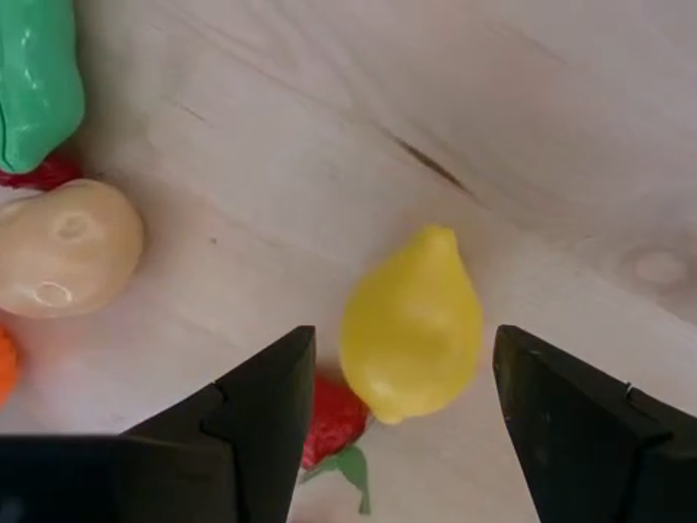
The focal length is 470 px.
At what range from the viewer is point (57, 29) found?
5.54 inches

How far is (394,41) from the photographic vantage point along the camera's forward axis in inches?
5.42

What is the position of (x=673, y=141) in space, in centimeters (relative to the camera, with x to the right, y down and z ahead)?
(9.2, -3.4, 12.9)

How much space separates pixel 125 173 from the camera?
17.1cm

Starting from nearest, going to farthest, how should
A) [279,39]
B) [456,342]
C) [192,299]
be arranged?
[456,342]
[279,39]
[192,299]

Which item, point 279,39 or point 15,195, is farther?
point 15,195

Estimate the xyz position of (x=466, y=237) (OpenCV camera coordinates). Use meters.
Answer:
(0.038, -0.008, 0.150)

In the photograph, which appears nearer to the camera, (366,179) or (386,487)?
(366,179)

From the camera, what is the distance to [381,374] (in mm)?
128

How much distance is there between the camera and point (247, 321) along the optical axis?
0.18 meters

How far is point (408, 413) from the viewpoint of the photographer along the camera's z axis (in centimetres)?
13.1

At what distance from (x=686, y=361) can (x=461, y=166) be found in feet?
0.32

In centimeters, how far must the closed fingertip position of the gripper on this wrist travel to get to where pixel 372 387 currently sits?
2.7

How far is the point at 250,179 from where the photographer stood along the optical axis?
16.1cm

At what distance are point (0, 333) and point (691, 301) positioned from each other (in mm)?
259

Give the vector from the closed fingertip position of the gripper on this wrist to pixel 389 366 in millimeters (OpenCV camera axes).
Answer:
(-3, 8, 18)

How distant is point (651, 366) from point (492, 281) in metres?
0.06

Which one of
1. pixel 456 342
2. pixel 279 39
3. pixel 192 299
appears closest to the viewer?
pixel 456 342

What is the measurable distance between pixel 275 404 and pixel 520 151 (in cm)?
10.6

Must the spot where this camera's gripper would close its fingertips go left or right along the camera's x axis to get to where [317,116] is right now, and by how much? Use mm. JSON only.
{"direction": "left", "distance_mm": 24}

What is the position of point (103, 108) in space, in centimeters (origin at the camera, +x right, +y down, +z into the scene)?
(-8.4, -5.3, 16.5)

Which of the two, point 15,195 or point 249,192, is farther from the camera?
point 15,195

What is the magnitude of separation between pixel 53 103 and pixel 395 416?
0.14m

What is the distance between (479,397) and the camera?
167 millimetres

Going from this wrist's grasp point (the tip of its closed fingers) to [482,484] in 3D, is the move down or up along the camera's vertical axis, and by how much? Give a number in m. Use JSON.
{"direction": "down", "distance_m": 0.066}

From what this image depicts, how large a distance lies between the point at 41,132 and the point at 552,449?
15.9cm

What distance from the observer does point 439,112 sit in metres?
0.14
